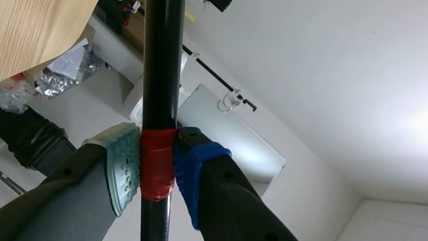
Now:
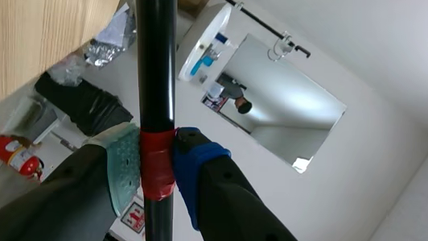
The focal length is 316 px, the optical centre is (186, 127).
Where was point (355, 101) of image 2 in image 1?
[293, 156]
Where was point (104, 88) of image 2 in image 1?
[50, 119]
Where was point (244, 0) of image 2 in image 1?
[199, 52]
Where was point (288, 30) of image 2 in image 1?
[237, 85]
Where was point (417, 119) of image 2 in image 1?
[345, 178]
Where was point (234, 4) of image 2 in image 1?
[190, 54]
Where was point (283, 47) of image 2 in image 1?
[232, 99]
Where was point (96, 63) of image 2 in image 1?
[46, 92]
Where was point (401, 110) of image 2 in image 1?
[333, 168]
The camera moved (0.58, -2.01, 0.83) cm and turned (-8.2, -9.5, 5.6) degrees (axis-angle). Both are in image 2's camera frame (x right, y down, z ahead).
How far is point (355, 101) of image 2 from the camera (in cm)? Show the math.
In image 1: (293, 156)
Lens distortion: small
Corrected for the turn = (293, 156) rotated by (8.2, 9.5, -5.6) degrees = (356, 97)
Parallax in y = 97 − 101 = -4 px, too small to triangulate
Depth ≈ 231.8 cm
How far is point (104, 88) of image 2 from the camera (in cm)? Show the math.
In image 1: (50, 119)
Lens distortion: small
Corrected for the turn = (50, 119) rotated by (8.2, 9.5, -5.6) degrees = (105, 85)
Parallax in y = 85 − 88 = -3 px, too small to triangulate
Depth ≈ 237.2 cm
